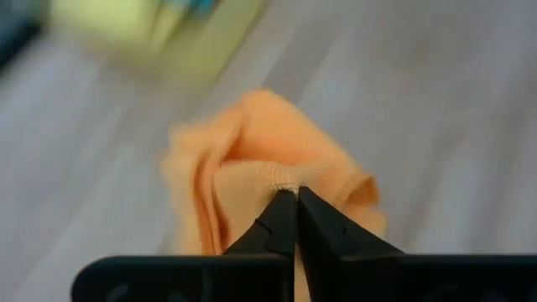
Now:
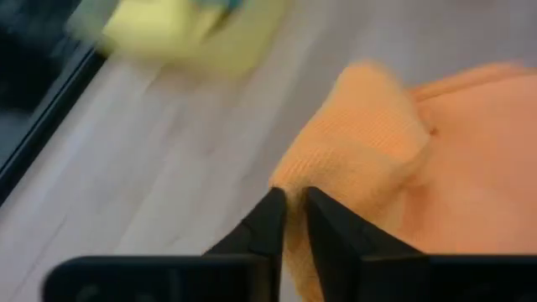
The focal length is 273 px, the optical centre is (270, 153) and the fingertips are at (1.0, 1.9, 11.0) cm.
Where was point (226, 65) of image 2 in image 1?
[187, 73]
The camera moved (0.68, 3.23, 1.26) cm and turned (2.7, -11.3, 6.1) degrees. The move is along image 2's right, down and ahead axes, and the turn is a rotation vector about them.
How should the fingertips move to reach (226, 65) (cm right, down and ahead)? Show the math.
Same point in image 1: (187, 73)
Lens distortion: small
With the camera's turn undone = (187, 73) rotated by (-2.7, 11.3, -6.1) degrees = (237, 96)
Shift in y = 96 - 65 = 31 px
Pixels from centre = 96 - 153 = -57 px
Depth = (focal length · move down - pixels from centre · move ahead) / shift = (273 · 3.23 - (-57) · 1.26) / 31 = (881.79 - (-71.82)) / 31 = 953.61 / 31 = 30.8 cm
Right of the camera ≈ -5.0 cm
Down from the camera ≈ -10.1 cm
Offset = (right, down, depth) - fingertips = (-5.0, -10.1, 30.8) - (1.0, 1.9, 11.0) = (-6.0, -12.0, 19.8) cm
Is that point where the fingertips would close? no
